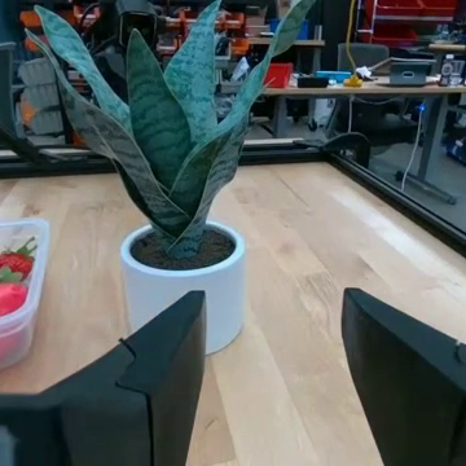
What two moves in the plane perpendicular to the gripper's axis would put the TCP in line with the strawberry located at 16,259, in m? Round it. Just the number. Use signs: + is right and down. -0.20, 0.09
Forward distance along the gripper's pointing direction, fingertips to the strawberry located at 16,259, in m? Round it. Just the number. 0.24
